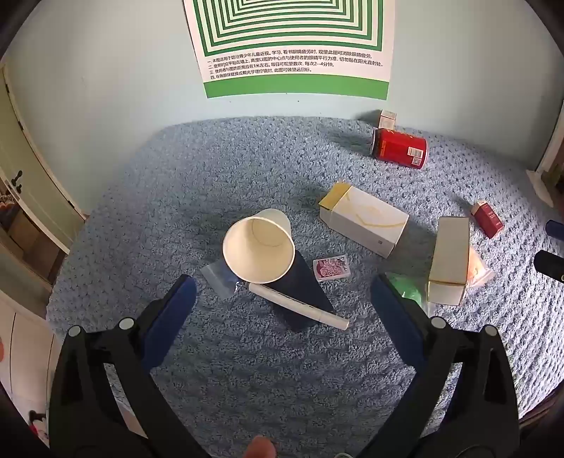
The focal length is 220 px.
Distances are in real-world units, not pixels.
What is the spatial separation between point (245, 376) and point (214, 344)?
5.5cm

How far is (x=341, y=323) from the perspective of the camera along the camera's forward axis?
198mm

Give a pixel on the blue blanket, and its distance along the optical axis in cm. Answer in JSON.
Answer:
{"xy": [246, 369], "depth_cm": 19.9}

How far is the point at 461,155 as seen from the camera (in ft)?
1.250

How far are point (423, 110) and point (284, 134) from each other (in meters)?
0.375

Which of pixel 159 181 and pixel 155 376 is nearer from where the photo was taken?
pixel 155 376

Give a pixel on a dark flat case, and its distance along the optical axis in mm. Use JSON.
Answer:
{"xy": [304, 291], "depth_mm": 233}

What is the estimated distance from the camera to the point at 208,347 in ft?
0.712

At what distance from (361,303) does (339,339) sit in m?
0.051

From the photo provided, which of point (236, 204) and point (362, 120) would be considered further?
point (362, 120)

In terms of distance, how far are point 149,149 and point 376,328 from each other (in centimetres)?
69.3

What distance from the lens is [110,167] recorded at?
2.692 feet

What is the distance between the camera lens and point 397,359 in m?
0.183

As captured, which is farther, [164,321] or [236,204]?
[236,204]

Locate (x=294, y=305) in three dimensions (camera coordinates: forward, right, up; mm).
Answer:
(217, 12, -87)

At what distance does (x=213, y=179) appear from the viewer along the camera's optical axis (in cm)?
39.7

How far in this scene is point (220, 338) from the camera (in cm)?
22.4

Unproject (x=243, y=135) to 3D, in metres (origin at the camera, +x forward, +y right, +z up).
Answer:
(0.490, -0.096, 0.211)

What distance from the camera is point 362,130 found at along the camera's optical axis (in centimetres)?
45.9
